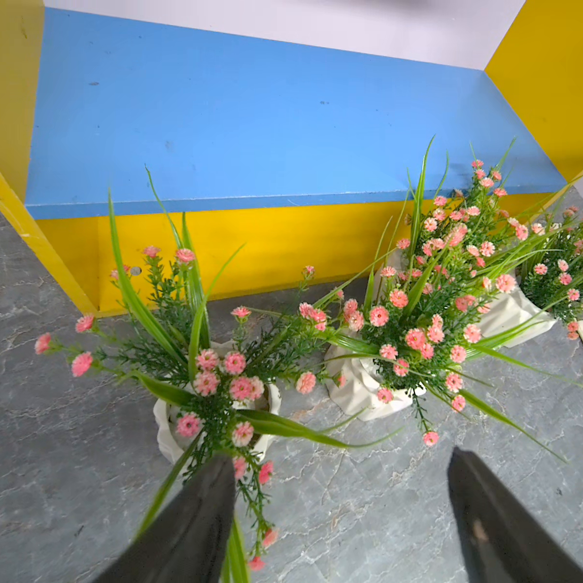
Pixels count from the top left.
Q: How far in the gripper's pointing direction does the blue board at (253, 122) lie beyond the fingertips?
A: Approximately 24.1 cm.
Q: Must the end effector translate rightward to align with the blue board? (Y/N)
A: N.
